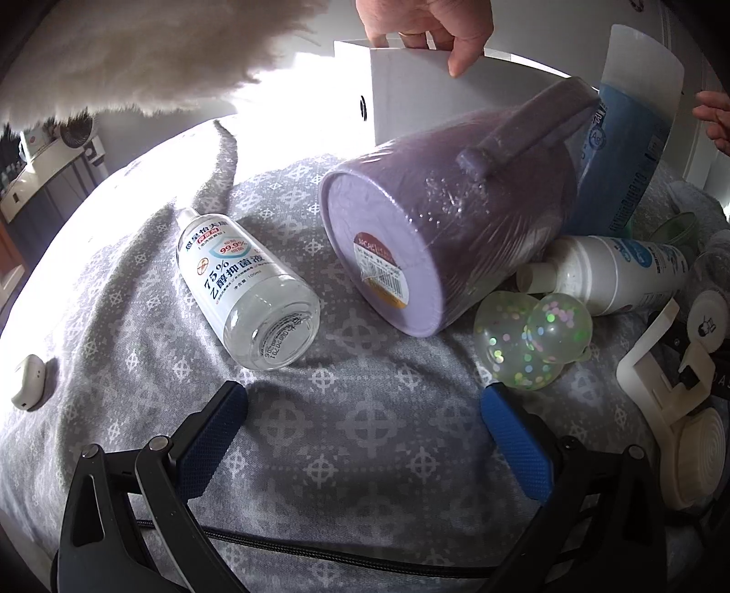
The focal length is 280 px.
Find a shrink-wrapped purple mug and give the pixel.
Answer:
[447, 210]

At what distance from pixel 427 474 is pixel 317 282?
10.7 cm

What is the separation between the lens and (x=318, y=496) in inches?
3.38

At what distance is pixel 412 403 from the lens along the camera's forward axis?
0.109 m

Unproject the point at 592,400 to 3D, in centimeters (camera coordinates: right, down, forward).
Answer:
(11.0, 5.0, 9.5)

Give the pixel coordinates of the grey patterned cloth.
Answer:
(347, 465)

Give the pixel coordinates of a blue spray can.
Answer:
(625, 151)

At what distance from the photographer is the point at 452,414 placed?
10.5cm

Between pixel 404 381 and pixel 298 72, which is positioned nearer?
pixel 404 381

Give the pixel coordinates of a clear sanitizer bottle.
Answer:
[247,288]

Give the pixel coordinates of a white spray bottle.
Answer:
(616,269)

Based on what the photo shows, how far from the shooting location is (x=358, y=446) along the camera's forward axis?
0.099 meters

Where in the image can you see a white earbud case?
[28,381]

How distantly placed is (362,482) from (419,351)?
0.204 ft

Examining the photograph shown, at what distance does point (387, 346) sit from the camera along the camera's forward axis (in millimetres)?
124

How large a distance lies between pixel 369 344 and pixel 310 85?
3.308 ft

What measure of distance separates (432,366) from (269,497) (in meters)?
0.090

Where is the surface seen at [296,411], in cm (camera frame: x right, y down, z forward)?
(-3.0, 4.8, 10.8)

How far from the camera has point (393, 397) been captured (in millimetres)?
110

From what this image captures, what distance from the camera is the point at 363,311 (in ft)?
0.439

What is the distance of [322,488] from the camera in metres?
0.088

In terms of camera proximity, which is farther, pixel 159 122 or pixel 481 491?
pixel 159 122
